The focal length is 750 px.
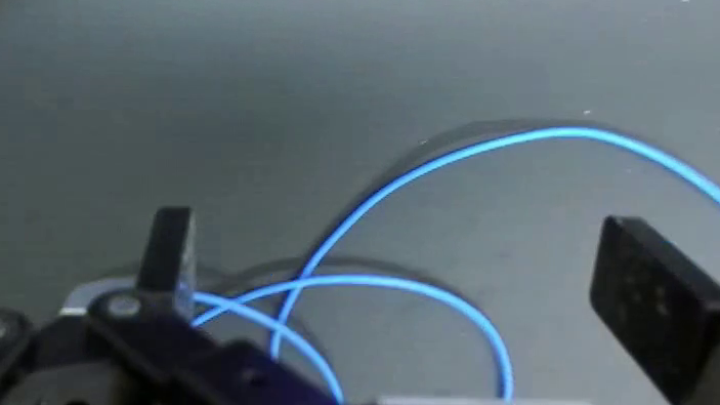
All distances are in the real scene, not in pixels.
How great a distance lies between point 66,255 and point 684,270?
1.705 ft

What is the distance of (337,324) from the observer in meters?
0.63

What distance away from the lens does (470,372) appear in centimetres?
66.3

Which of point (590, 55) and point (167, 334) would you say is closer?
point (167, 334)

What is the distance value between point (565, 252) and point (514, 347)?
3.65 inches

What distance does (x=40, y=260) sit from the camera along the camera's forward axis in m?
0.57

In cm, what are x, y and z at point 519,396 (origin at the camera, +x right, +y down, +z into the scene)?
(13.3, 16.4, 67.8)

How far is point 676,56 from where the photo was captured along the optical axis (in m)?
0.57

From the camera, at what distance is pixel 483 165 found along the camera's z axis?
1.921 ft

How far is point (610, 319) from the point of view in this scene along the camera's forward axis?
166mm

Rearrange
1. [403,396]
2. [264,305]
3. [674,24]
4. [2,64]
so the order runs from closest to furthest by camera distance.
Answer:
[2,64]
[674,24]
[264,305]
[403,396]

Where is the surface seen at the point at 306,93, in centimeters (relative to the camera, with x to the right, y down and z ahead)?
(-3.9, -8.0, 54.6)

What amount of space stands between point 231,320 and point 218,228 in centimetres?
8.4

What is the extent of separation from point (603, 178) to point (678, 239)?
84mm

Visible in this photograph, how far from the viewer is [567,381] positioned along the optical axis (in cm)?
67.8

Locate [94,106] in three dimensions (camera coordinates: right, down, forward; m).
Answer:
(-0.194, -0.070, 0.528)

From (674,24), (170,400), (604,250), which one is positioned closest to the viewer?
(170,400)

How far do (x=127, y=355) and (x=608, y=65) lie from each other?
0.53 metres

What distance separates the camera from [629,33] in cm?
56.1

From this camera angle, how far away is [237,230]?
0.58 metres

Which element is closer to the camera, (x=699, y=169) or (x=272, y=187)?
(x=272, y=187)

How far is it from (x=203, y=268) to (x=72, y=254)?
0.342ft

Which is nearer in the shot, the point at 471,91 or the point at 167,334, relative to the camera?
the point at 167,334
